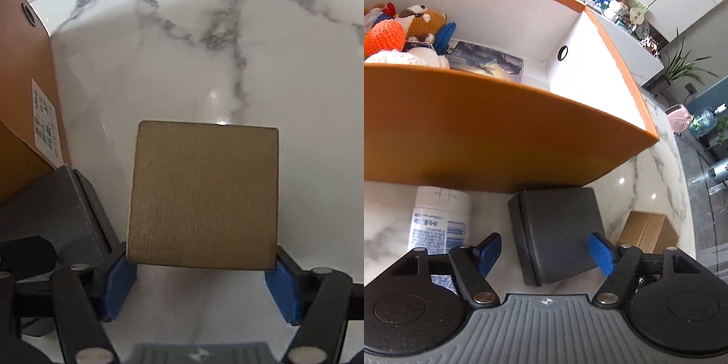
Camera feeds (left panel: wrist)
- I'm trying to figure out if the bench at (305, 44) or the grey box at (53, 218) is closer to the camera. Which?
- The grey box.
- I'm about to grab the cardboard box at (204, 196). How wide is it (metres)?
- Approximately 0.048 metres.
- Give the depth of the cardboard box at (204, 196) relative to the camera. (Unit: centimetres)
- Approximately 11.7 centimetres.
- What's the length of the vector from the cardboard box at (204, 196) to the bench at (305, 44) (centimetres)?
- Approximately 16.3 centimetres.
